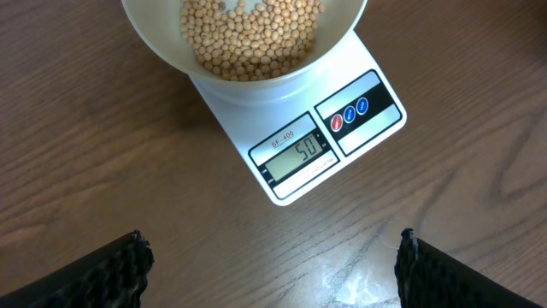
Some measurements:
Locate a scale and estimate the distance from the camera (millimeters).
x=367, y=128, 257 millimetres
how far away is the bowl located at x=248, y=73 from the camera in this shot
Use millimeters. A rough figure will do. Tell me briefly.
Its depth is about 229 millimetres.
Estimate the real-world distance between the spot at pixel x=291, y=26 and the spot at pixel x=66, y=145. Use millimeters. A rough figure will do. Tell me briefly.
The distance is about 244 millimetres.
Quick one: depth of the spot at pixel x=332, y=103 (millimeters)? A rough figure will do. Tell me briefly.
It's 254 millimetres away.
